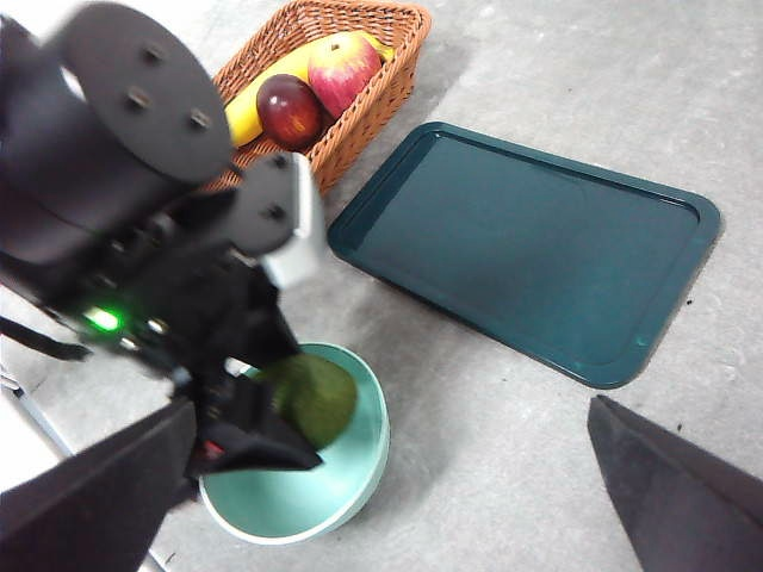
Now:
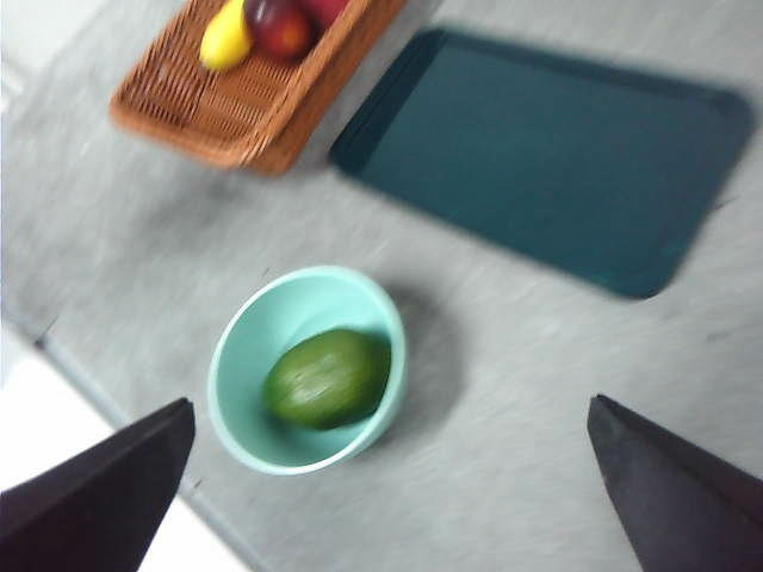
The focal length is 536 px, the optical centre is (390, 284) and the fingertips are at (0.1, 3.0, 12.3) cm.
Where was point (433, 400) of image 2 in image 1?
[411, 479]
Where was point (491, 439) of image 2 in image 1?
[466, 520]
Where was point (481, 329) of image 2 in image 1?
[460, 410]
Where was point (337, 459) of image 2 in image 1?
[315, 533]
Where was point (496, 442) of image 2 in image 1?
[470, 524]
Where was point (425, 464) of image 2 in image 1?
[399, 544]
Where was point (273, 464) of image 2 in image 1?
[254, 535]
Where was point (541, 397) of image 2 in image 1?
[515, 480]
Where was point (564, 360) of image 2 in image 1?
[537, 444]
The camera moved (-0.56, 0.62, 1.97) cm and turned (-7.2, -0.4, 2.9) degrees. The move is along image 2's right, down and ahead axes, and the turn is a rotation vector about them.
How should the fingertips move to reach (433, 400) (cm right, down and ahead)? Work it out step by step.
In image 1: (411, 479)
Lens distortion: small
Without the rotation = (411, 479) rotated by (7.2, 0.4, -2.9) degrees = (422, 404)
Disparity in x = 422 − 433 = -11 px
Pixels from centre = 422 − 390 = 32 px
Depth = (focal length × move right − pixels from centre × move ahead) / disparity = (536 × (-0.56) − 32 × 1.97) / (-11) = (-300.16 − 63.04) / (-11) = -363.2 / (-11) = 33.0 cm
Right of the camera = (x − centre x) × depth / focal length = (433 − 390) × 33.0 / 536 = 2.6 cm
Down from the camera = (y − centre y) × depth / focal length = (400 − 284) × 33.0 / 536 = 7.1 cm
Offset = (right, down, depth) − fingertips = (2.6, 7.1, 33.0) − (0.1, 3.0, 12.3) = (2.5, 4.1, 20.7) cm
Between the fingers? no
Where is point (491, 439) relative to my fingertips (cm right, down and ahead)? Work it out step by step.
In image 1: (466, 520)
Lens distortion: small
Without the rotation = (466, 520) rotated by (7.2, 0.4, -2.9) degrees = (476, 440)
Disparity in x = 476 − 491 = -15 px
Pixels from centre = 476 − 390 = 86 px
Depth = (focal length × move right − pixels from centre × move ahead) / disparity = (536 × (-0.56) − 86 × 1.97) / (-15) = (-300.16 − 169.42) / (-15) = -469.58 / (-15) = 31.3 cm
Right of the camera = (x − centre x) × depth / focal length = (491 − 390) × 31.3 / 536 = 5.9 cm
Down from the camera = (y − centre y) × depth / focal length = (439 − 284) × 31.3 / 536 = 9.1 cm
Offset = (right, down, depth) − fingertips = (5.9, 9.1, 31.3) − (0.1, 3.0, 12.3) = (5.8, 6.1, 19.0) cm
Between the fingers? no
